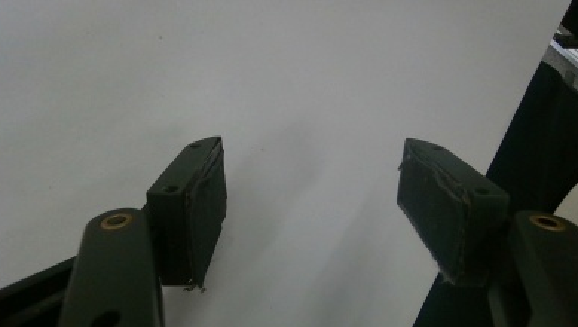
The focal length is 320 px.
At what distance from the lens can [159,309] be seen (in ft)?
0.175

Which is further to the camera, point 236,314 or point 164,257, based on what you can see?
point 236,314

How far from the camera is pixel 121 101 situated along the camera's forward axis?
5.09 inches

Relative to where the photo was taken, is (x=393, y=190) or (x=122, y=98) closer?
(x=122, y=98)

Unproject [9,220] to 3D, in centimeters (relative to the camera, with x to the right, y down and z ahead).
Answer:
(-9.3, 1.9, 10.7)

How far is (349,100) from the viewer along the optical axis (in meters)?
0.164

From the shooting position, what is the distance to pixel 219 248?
0.125 metres

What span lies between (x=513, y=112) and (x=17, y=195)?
0.837ft

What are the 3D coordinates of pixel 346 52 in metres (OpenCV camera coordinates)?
(0.031, -0.059, 0.172)

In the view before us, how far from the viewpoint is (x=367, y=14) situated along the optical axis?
184mm

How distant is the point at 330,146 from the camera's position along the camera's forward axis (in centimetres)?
15.3

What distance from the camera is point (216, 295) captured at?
12.0cm

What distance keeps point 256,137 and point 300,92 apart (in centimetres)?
3.3

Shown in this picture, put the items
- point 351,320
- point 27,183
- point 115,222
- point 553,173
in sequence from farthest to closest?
point 553,173 > point 351,320 > point 27,183 > point 115,222

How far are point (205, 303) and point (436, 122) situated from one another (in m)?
0.147

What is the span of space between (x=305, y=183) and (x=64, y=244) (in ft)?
0.303

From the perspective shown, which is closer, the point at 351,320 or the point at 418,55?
the point at 351,320

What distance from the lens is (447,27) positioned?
0.666ft

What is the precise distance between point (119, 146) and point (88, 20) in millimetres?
57

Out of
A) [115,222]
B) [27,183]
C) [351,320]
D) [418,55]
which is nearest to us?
[115,222]

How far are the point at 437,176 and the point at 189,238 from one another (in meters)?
0.066

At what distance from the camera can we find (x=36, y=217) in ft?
0.360

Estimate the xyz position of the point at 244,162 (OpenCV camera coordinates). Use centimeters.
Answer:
(-1.9, 0.0, 13.8)
